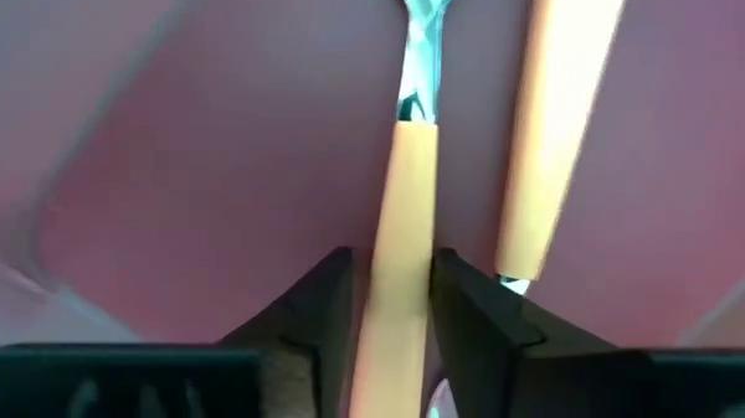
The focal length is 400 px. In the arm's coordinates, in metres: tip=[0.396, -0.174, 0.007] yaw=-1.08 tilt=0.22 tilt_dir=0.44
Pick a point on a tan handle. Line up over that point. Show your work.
Tan handle: at (400, 238)
Spot straight below the gripper: (392, 264)
Offset right in the image ≈ 0.002 m
Offset up in the image ≈ 0.008 m
Image right, in the arm's axes = (cos(yaw), sin(yaw)) = (cos(-1.08), sin(-1.08)) = (0.471, -0.882)
Image up, in the arm's axes = (-sin(yaw), cos(yaw)) = (0.882, 0.471)
Move = offset right × image right + offset up × image up = 0.002 × (0.471, -0.882) + 0.008 × (0.882, 0.471) = (0.008, 0.002) m
New position = tip + move = (0.396, -0.174) + (0.008, 0.002) = (0.404, -0.172) m
Length of the move = √(0.008² + 0.002²) = 0.008 m
Lined up to begin with (within 0.02 m)? 0.008 < 0.02, so yes
